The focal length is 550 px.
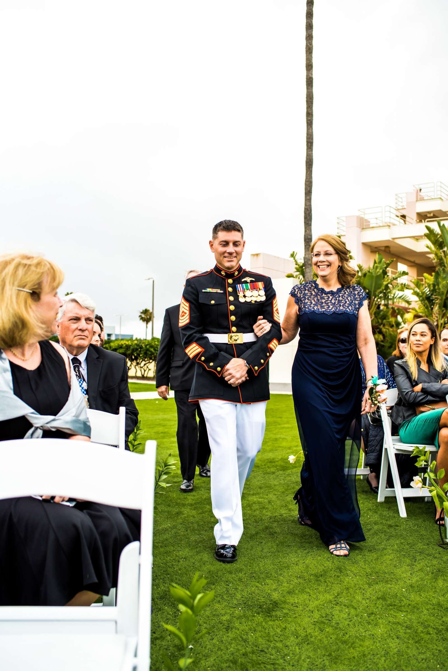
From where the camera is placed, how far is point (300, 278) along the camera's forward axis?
21672mm

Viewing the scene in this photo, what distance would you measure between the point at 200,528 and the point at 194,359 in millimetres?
1414

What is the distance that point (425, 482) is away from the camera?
5.40 m

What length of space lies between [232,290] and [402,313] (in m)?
24.4

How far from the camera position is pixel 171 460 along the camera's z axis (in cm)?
373

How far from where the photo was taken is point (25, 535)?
178cm

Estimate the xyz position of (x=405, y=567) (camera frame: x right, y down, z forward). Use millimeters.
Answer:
(1134, 1448, 3434)

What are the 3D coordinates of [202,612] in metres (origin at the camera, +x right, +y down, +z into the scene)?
(-0.11, 1.41, 2.80)

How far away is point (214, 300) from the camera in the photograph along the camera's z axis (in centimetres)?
382

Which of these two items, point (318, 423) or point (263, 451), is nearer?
point (318, 423)

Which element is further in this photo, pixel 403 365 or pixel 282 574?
pixel 403 365

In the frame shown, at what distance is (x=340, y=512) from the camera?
380 cm

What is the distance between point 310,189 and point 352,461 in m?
10.6

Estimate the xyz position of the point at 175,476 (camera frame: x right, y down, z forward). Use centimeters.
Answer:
(-55, 158, 615)

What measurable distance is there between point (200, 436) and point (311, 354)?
7.58ft

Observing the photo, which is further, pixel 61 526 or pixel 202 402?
pixel 202 402

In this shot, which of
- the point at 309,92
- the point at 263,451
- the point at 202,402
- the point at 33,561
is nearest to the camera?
the point at 33,561

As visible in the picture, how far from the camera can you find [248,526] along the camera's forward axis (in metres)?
4.29

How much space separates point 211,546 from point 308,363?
1.47m

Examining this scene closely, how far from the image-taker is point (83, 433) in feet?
7.57

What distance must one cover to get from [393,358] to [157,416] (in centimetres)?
646

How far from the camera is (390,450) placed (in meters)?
4.81

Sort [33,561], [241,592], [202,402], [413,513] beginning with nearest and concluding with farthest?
1. [33,561]
2. [241,592]
3. [202,402]
4. [413,513]
